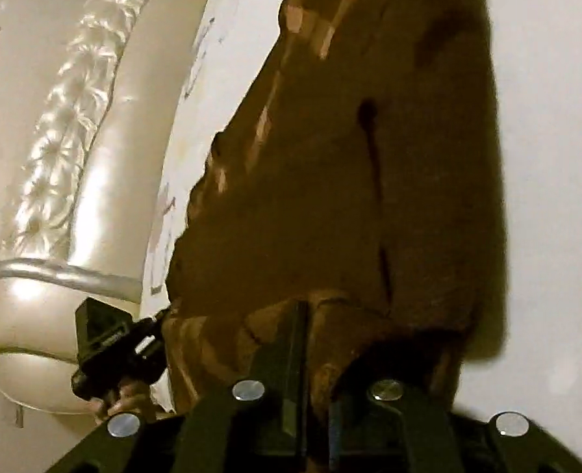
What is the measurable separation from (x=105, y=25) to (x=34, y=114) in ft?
1.531

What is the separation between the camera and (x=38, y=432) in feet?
3.732

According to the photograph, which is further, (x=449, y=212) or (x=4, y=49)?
(x=4, y=49)

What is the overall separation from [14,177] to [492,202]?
5.000 feet

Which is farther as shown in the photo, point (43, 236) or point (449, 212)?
point (43, 236)

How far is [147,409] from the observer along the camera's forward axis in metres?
0.400

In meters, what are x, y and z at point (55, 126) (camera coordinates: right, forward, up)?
(-0.846, 1.207, 0.373)

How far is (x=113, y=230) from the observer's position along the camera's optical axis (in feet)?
3.714

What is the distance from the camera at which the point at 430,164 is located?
98 millimetres

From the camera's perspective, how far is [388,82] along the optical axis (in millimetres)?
116

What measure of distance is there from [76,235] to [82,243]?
35mm

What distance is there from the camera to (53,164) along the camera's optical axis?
3.829 feet

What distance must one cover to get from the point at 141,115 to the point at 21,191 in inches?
19.77

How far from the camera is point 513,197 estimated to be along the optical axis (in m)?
0.079

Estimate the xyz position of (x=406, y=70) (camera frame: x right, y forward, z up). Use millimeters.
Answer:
(34, 108, 49)

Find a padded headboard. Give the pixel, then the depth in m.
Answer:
[86,156], 1.184 m

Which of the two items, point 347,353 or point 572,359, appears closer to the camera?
point 572,359

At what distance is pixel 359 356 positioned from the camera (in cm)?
8.7
